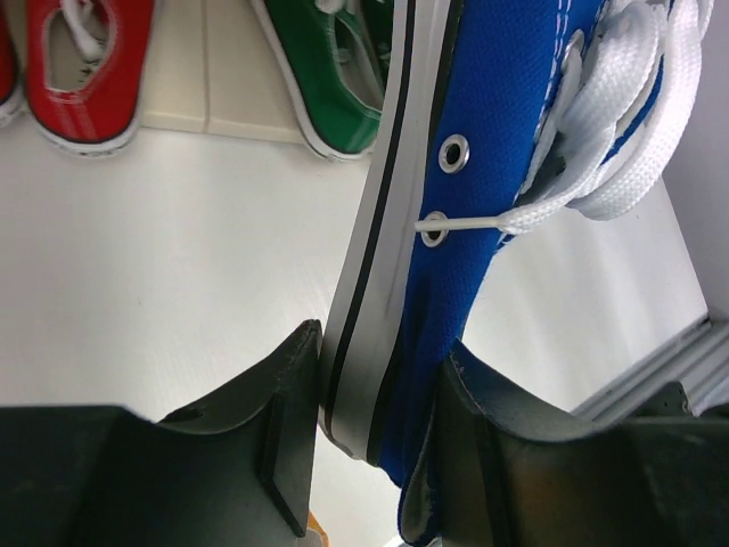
The distance between the lens and the spot at x=535, y=104 is 9cm.
Comparing the spot at x=78, y=96 and the spot at x=373, y=104, the smaller distance from the camera belongs to the spot at x=78, y=96.
The camera sees the spot at x=291, y=68 at a depth of 37cm.
The vector from the spot at x=78, y=96 to the spot at x=30, y=326 has a length of 16cm.
